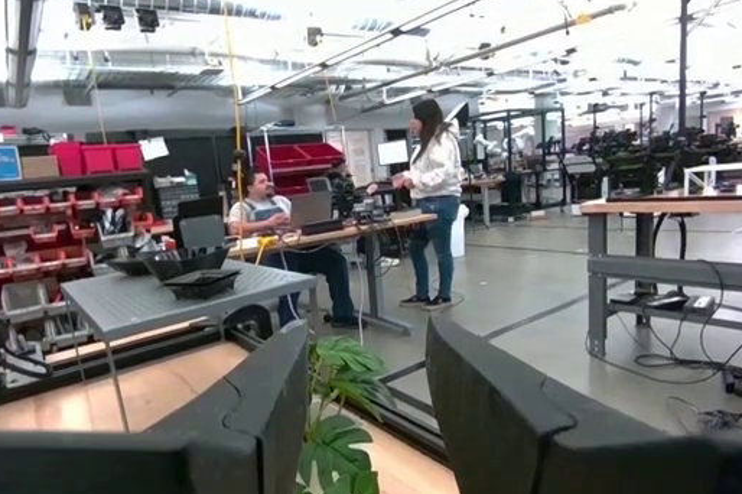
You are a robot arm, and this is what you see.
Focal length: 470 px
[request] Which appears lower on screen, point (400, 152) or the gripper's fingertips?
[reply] the gripper's fingertips
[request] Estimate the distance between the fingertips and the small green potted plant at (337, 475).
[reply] 10.1 inches
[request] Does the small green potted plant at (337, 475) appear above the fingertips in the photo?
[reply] no
